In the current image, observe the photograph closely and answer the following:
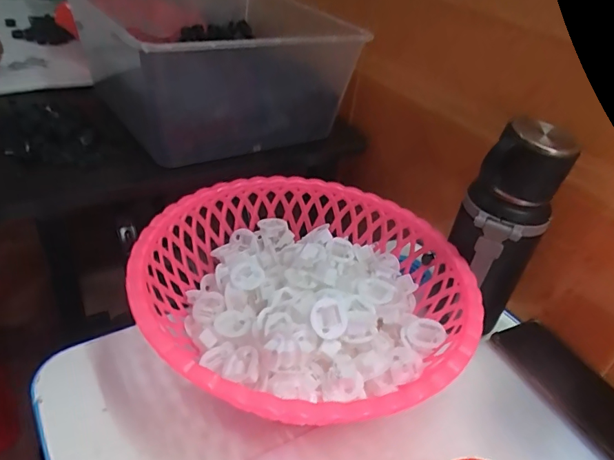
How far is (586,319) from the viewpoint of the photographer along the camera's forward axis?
0.498 m

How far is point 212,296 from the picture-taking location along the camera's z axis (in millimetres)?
445

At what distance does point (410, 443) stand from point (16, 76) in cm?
66.7

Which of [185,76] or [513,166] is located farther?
[185,76]

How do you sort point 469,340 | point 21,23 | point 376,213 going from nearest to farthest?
point 469,340 < point 376,213 < point 21,23

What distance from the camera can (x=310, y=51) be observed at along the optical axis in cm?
54.6

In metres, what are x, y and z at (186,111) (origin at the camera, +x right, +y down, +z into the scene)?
(-0.142, -0.139, 0.556)

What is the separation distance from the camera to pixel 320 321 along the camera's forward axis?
39.1 centimetres

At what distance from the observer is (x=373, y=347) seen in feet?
1.300

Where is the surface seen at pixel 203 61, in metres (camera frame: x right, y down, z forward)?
(-0.103, -0.168, 0.473)

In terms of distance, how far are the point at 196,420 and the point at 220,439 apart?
0.095 feet

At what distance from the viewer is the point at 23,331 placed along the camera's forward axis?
36.69 inches

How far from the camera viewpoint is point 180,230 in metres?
0.476

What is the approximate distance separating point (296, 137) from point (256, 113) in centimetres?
8.6

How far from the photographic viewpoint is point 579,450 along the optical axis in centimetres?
41.5

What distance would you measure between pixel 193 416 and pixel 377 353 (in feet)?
0.547

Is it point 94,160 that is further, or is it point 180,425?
point 94,160

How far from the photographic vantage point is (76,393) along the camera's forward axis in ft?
1.323

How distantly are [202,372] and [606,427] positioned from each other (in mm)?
370

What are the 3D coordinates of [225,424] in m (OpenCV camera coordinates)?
(-0.069, 0.165, 0.401)

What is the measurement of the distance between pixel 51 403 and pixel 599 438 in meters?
0.477

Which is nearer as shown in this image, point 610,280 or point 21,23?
point 610,280

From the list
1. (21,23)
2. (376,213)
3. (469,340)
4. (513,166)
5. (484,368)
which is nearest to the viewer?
(469,340)
